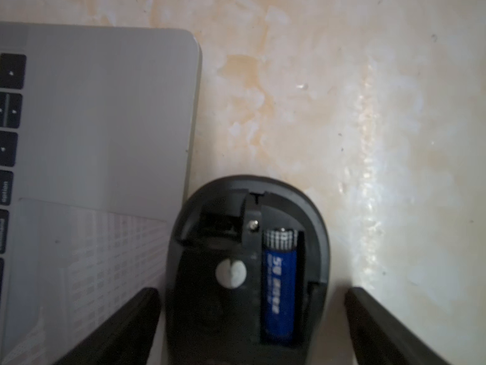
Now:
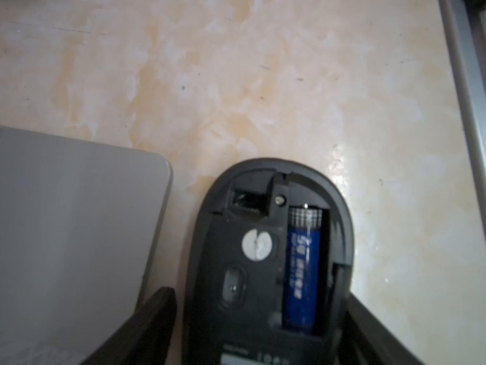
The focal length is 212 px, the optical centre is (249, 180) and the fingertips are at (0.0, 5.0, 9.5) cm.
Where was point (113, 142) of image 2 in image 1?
[133, 25]
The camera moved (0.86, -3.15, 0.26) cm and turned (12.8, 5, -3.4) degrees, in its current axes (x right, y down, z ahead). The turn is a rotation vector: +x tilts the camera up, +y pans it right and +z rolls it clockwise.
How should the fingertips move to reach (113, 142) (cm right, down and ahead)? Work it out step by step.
Same point in image 1: (133, 25)
Lens distortion: small, but non-square pixels can throw off triangulation
Estimated depth ≈ 11.6 cm
Right of the camera = (x − centre x) × depth / focal length = (113 − 249) × 11.6 / 212 = -7.4 cm
Down from the camera = (y − centre y) × depth / focal length = (142 − 180) × 11.6 / 212 = -2.1 cm
Offset = (right, down, depth) − fingertips = (-7.4, -2.1, 11.6) − (0.0, 5.0, 9.5) = (-7.4, -7.1, 2.1) cm
Between the fingers? no
